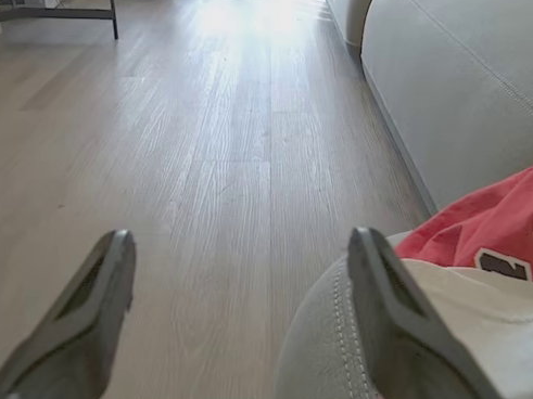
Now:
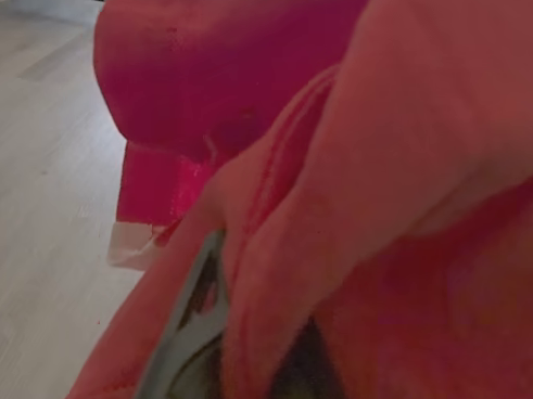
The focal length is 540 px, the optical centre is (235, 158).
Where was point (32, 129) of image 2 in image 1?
[41, 162]
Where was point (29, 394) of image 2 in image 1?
out of view
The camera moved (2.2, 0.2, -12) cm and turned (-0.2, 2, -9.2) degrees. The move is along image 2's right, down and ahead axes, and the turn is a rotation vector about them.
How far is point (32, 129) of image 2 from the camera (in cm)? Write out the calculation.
Same point in image 1: (41, 162)
Lens distortion: small
Without the rotation = (41, 162) rotated by (0.2, -2, 9.2) degrees = (22, 127)
Parallax in x = 22 − 32 = -10 px
Pixels from centre = 22 − 235 = -213 px
Depth = (focal length × move right − pixels from centre × move ahead) ÷ parallax = (540 × 2.2 − (-213) × (-12)) ÷ (-10) = (1188 − 2556) ÷ (-10) = -1368 ÷ (-10) = 136.8 cm
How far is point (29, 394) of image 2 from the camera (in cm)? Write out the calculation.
Same point in image 1: out of view, so can't triangulate
Estimated depth ≈ 71.0 cm
